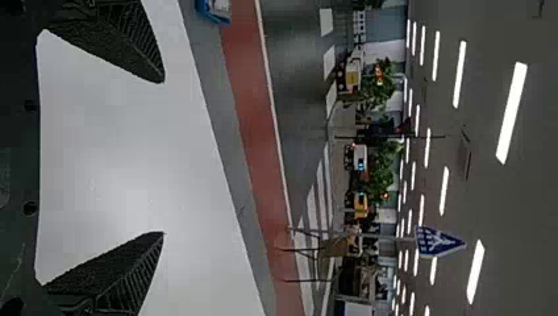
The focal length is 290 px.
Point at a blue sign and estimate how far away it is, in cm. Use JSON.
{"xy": [438, 244], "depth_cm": 299.3}
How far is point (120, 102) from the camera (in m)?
0.30
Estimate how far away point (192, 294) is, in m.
0.42
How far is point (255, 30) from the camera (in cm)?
277.7
